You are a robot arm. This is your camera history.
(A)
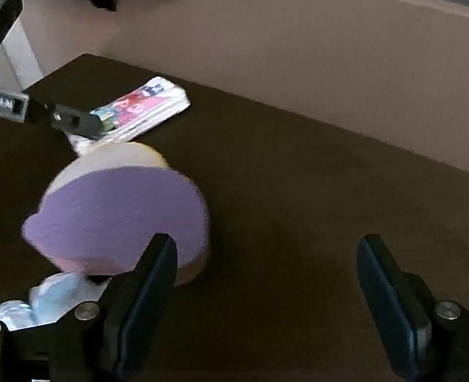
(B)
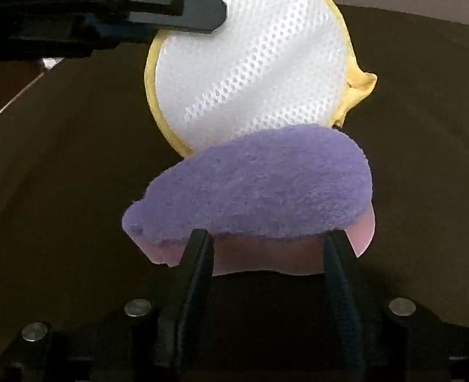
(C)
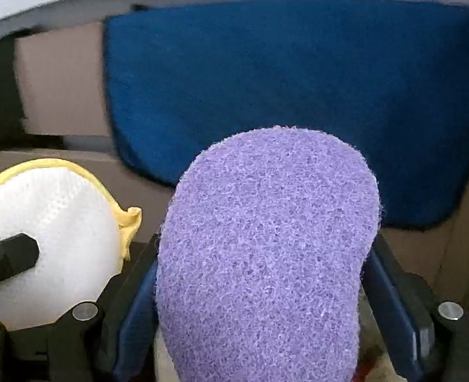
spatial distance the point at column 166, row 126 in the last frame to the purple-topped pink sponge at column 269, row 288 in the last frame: 27.7 cm.
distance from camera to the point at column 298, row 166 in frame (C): 10.3 cm.
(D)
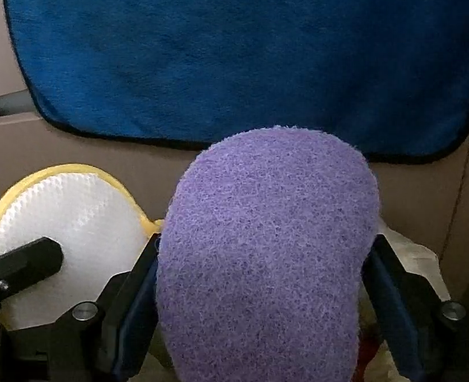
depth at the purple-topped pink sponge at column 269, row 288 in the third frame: 8.6 cm.
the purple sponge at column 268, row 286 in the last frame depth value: 8.7 cm.
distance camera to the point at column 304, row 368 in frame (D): 8.3 cm.
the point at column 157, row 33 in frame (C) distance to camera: 29.2 cm.
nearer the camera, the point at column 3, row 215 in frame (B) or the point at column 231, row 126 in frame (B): The point at column 231, row 126 in frame (B).
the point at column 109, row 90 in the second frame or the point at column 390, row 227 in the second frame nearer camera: The point at column 390, row 227 in the second frame.
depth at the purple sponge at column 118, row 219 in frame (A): 19.3 cm.
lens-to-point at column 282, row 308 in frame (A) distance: 18.5 cm.
